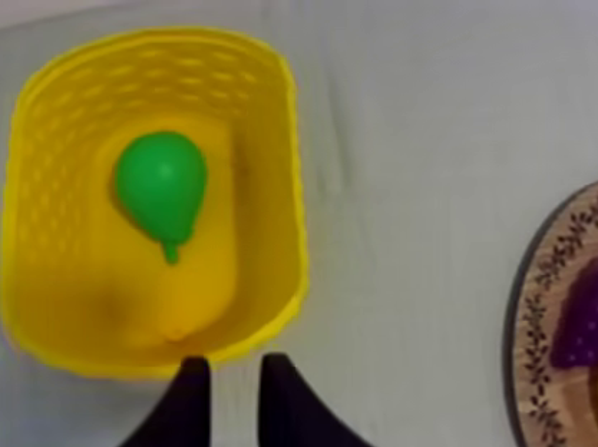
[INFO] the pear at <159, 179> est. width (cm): 6.9
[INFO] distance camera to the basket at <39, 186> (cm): 37.8
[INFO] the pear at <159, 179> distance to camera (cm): 38.4
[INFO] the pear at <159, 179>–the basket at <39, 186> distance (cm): 8.7
